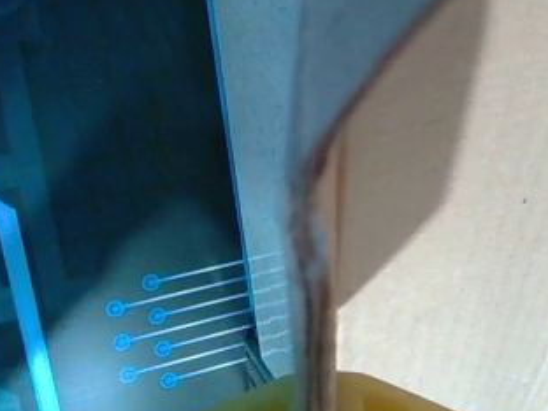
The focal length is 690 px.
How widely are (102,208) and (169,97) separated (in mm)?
125

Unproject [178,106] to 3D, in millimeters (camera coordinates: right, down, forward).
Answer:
(-93, -98, 677)

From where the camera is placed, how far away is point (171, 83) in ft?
2.198

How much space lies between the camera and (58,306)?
2.249ft

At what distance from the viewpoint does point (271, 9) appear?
44.6cm

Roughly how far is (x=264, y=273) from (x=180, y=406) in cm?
23.1

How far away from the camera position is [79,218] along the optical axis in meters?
0.673

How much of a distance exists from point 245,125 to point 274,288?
13.8 cm

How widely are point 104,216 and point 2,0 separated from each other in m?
0.218

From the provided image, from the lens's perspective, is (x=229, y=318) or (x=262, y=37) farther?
(x=229, y=318)

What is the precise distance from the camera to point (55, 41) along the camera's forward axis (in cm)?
62.9

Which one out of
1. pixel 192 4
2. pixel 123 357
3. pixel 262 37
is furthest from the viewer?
pixel 123 357

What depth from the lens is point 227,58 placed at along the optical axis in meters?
0.591

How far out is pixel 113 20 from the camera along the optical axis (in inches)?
25.16

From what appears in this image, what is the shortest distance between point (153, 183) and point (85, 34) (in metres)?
0.156

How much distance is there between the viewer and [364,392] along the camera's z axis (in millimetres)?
84

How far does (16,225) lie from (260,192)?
248mm

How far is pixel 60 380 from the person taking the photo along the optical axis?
703mm

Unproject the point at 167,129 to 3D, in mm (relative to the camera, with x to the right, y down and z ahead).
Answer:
(-103, -76, 679)

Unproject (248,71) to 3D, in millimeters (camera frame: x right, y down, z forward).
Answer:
(-19, -104, 530)

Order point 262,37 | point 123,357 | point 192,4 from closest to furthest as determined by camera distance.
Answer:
1. point 262,37
2. point 192,4
3. point 123,357

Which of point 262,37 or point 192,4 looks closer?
point 262,37
